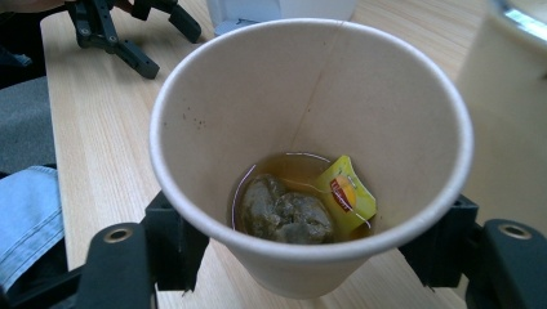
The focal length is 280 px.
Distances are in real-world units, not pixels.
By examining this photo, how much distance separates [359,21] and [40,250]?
1.315ft

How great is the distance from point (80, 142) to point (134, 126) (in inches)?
1.84

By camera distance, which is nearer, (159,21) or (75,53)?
(75,53)

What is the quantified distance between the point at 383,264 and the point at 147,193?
16.6 cm

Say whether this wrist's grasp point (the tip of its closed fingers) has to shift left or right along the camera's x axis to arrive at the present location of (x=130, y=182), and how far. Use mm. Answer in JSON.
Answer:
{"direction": "left", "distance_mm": 117}

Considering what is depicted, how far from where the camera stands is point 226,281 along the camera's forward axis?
16.2 centimetres

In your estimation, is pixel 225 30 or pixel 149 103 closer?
pixel 149 103

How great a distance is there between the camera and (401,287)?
154 millimetres

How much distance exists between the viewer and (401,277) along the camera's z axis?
0.158 meters

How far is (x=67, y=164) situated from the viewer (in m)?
0.228

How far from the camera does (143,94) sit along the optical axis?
0.933 ft

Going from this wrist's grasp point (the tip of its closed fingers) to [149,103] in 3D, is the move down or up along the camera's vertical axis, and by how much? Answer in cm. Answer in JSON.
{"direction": "up", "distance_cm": 5.6}

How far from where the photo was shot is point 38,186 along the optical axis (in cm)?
26.0

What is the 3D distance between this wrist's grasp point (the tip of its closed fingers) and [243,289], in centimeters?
8.8

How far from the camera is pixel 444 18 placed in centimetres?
34.9

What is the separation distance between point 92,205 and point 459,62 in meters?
0.361

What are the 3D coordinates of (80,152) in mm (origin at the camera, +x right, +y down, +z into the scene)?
(-163, -1, 236)

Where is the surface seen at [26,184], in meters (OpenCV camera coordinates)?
(-0.232, 0.029, 0.262)

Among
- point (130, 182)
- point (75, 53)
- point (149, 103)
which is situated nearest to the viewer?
point (130, 182)

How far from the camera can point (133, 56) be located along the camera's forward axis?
0.917 ft

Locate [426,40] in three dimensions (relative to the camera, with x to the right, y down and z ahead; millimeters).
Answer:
(175, -130, 318)

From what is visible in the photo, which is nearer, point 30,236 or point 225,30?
point 30,236

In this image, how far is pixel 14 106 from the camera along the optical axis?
4.410 feet

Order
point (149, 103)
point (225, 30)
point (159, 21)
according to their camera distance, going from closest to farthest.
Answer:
point (149, 103) < point (225, 30) < point (159, 21)

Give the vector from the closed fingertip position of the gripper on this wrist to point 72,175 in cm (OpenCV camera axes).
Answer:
(-16.7, 1.0, 10.7)

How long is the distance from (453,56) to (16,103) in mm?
1798

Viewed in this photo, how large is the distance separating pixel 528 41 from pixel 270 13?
24.7 centimetres
